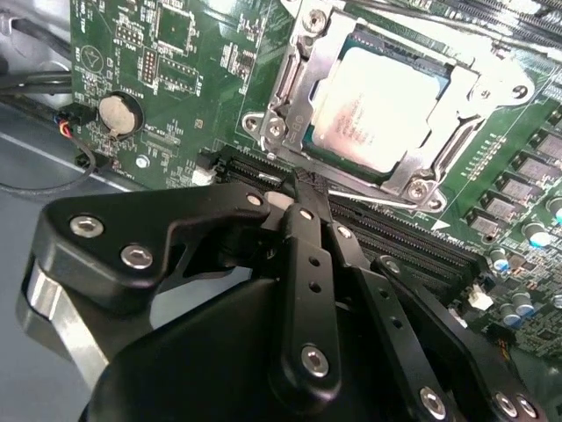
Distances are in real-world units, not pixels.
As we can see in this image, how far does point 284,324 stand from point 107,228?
0.135 feet

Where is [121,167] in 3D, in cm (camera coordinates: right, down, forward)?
(-9.1, -2.4, 19.9)

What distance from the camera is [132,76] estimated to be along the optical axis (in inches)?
6.60

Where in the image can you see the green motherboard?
[176, 52]

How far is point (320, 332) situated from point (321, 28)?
0.11 metres

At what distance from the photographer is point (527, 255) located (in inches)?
6.51

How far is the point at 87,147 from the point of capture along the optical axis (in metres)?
0.18

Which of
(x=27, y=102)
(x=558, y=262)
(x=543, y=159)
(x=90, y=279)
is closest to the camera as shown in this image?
(x=90, y=279)

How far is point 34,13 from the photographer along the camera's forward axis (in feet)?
0.59

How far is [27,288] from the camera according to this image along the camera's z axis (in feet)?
0.24

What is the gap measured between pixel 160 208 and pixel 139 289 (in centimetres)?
2.5

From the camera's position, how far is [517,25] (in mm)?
119

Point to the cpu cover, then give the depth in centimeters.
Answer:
[294, 83], 14.4 centimeters

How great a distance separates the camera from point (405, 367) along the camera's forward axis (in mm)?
70

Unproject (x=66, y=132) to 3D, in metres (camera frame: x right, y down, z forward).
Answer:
(-0.104, -0.038, 0.169)

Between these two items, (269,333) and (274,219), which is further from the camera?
(274,219)

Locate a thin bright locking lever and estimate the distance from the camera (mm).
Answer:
(378,200), 166 mm

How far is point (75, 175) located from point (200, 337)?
0.554 feet

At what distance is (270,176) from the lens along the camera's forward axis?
0.17m

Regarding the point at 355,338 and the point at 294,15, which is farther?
the point at 294,15
